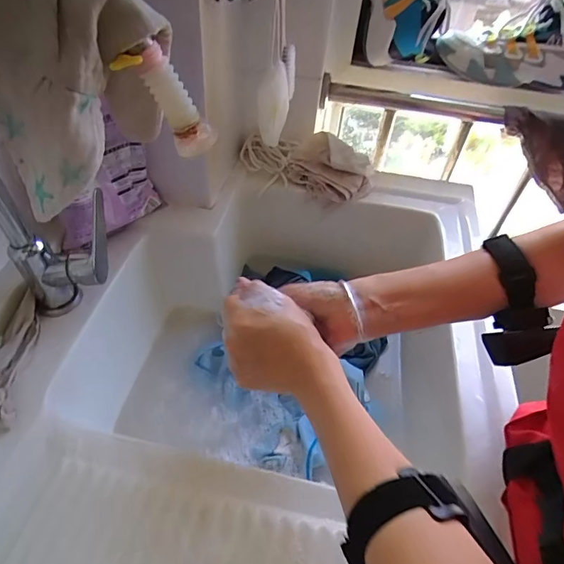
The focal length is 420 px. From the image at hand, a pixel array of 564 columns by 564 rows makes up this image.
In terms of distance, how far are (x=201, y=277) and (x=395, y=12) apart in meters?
0.52

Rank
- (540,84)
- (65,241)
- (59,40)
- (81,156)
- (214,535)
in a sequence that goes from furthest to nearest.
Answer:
1. (540,84)
2. (65,241)
3. (214,535)
4. (81,156)
5. (59,40)

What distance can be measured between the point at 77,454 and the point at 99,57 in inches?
14.27

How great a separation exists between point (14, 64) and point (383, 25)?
22.47 inches

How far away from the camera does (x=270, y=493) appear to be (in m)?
0.40

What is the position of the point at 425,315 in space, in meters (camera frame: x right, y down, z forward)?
(0.130, 0.030, 0.392)

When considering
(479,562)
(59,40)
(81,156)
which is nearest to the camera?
(479,562)

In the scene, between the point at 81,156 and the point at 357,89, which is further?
the point at 357,89

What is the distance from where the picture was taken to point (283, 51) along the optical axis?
1.770ft

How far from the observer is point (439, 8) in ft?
2.10

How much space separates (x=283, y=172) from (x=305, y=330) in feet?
1.35

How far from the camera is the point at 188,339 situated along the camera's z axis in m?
0.66

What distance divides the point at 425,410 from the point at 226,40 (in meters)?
0.55

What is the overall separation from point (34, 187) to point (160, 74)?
147 millimetres

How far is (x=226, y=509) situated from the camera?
1.261 feet

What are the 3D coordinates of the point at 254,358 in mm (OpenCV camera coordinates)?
(-24, 65, 367)

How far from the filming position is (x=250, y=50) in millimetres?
565

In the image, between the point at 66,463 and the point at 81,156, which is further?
the point at 66,463

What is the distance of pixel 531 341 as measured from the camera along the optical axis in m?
0.38

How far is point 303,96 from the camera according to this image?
66.6cm

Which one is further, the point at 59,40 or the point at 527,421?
the point at 527,421

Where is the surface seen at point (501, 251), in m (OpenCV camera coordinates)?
(0.199, -0.029, 0.390)

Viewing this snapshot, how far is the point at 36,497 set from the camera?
0.39 m
